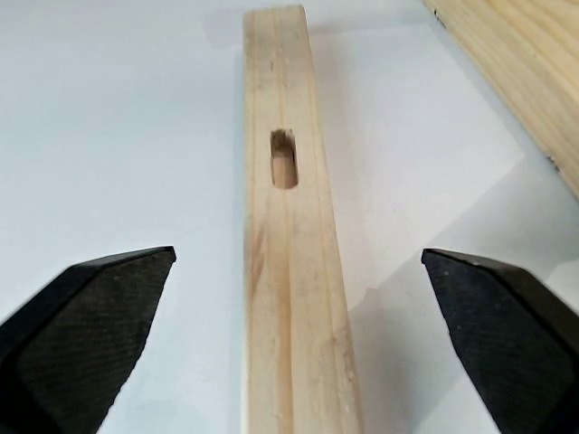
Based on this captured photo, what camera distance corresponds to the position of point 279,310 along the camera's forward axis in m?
0.102

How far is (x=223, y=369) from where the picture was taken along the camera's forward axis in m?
0.115

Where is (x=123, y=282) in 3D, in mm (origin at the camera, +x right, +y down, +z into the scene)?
(-44, 12, 71)

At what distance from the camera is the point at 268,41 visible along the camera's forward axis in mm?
171

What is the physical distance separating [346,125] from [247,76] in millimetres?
65

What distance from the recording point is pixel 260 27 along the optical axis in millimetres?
177

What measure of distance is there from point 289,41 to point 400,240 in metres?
0.139

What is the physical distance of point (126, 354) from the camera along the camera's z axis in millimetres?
72

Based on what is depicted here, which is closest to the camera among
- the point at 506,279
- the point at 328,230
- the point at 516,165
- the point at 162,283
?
the point at 506,279

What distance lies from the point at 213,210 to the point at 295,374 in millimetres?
91

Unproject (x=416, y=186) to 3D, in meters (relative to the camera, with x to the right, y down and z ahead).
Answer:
(0.064, -0.026, 0.146)

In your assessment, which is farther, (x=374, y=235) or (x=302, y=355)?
(x=374, y=235)

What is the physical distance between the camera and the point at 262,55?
165 millimetres

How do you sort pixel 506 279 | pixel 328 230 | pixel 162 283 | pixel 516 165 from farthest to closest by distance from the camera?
1. pixel 516 165
2. pixel 328 230
3. pixel 162 283
4. pixel 506 279

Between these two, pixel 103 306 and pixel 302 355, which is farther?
pixel 302 355

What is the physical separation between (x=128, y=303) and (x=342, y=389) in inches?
2.77

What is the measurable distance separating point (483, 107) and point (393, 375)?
16.8cm

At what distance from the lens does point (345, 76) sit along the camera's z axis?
18.3cm

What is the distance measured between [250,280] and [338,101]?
0.430ft

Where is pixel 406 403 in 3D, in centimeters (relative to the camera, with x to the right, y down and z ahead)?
(4.3, 6.5, 10.6)

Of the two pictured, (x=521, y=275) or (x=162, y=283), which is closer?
(x=521, y=275)

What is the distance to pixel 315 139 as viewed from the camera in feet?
0.446

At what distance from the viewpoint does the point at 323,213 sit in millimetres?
118
